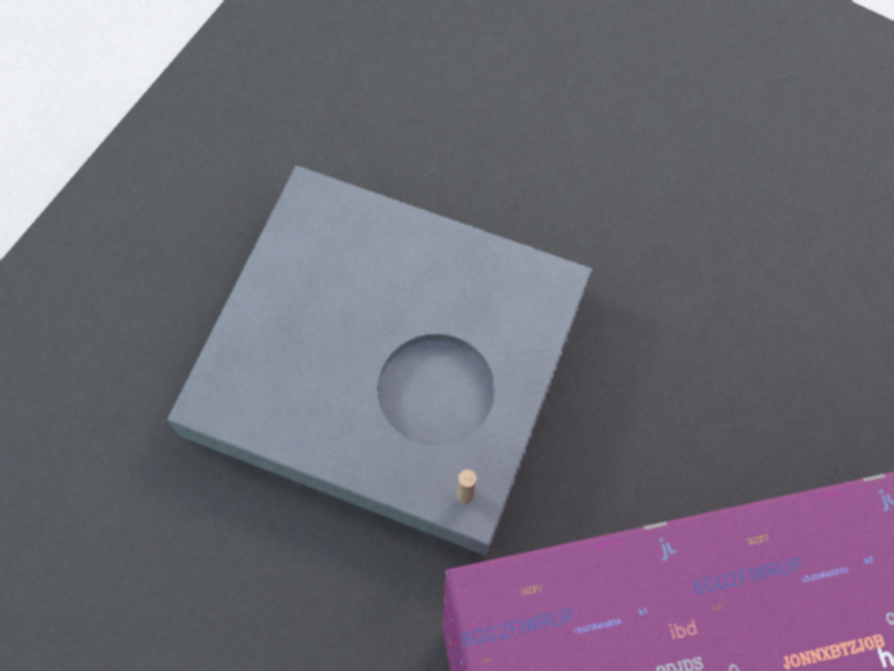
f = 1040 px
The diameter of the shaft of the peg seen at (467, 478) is 0.005m.
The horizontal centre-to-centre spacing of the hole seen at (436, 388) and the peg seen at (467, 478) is 0.039m.
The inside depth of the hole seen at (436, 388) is 0.006m.
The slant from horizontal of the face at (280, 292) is 0°.
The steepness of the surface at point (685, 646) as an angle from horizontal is 0°.
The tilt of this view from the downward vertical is 21°.
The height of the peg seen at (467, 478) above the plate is 0.025m.
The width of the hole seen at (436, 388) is 0.041m.
